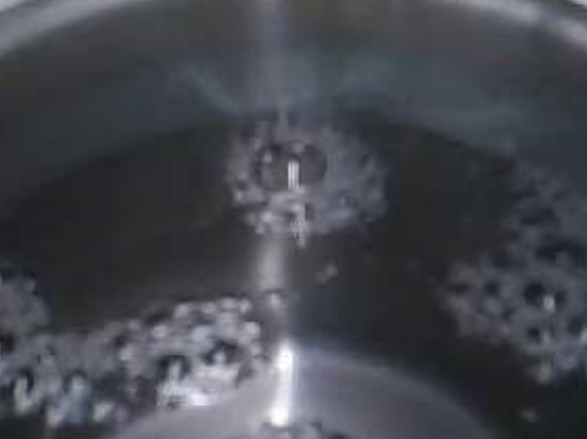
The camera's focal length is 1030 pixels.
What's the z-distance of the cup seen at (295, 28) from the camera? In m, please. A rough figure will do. 0.13m
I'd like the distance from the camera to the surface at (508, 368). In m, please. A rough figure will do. 0.13m
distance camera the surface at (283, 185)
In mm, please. 141mm
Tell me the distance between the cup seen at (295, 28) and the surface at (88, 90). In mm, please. 28mm
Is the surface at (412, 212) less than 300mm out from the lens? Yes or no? Yes
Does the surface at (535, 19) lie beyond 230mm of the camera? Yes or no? No
